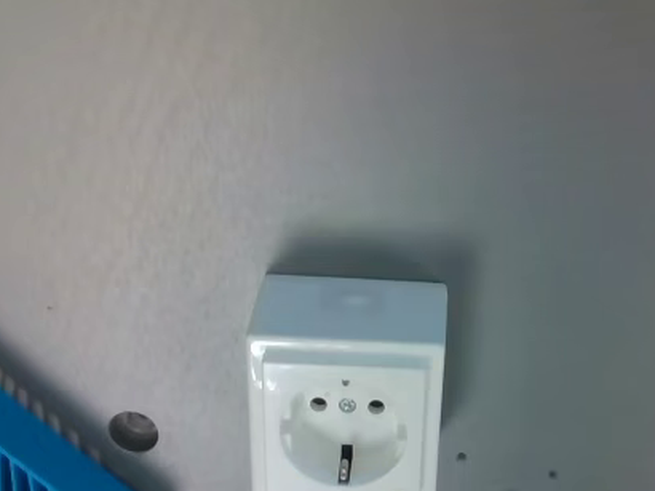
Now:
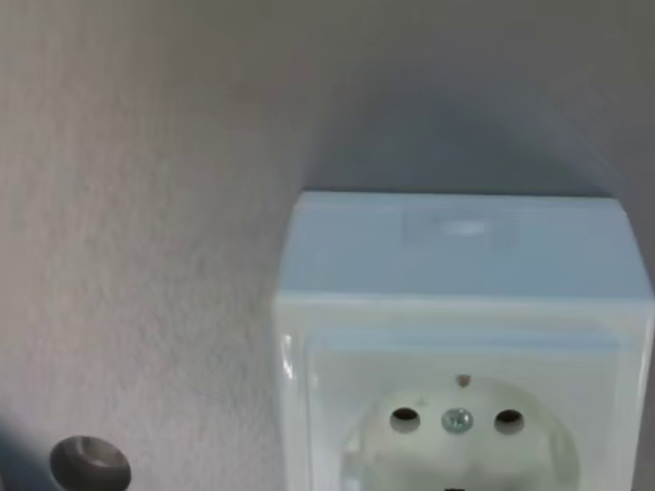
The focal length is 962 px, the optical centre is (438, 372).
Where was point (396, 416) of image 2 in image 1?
[314, 402]
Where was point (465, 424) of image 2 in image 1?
[352, 407]
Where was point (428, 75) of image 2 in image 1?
[338, 214]
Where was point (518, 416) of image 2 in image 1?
[381, 404]
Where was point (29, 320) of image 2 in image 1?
[103, 342]
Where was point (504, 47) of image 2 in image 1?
[379, 201]
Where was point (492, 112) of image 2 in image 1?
[374, 235]
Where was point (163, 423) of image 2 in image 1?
[179, 405]
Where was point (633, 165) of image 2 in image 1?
[454, 265]
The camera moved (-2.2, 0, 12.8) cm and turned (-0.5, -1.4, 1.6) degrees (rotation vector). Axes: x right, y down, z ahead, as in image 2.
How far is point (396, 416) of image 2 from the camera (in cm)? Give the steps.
Same point in image 1: (314, 402)
Lens distortion: small
Corrected for the turn = (314, 402) rotated by (0.5, 1.4, -1.6) degrees = (339, 397)
Parallax in x = 339 - 396 = -57 px
Pixels from centre = 339 - 438 = -99 px
Depth = (focal length * move right - pixels from centre * move ahead) / parallax = (962 * (-2.2) - (-99) * 12.8) / (-57) = (-2116.4 - (-1267.2)) / (-57) = -849.2 / (-57) = 14.9 cm
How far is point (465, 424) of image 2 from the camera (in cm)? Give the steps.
Same point in image 1: (352, 407)
Lens distortion: small
Corrected for the turn = (352, 407) rotated by (0.5, 1.4, -1.6) degrees = (377, 401)
Parallax in x = 377 - 465 = -88 px
Pixels from centre = 377 - 438 = -61 px
Depth = (focal length * move right - pixels from centre * move ahead) / parallax = (962 * (-2.2) - (-61) * 12.8) / (-88) = (-2116.4 - (-780.8)) / (-88) = -1335.6 / (-88) = 15.2 cm
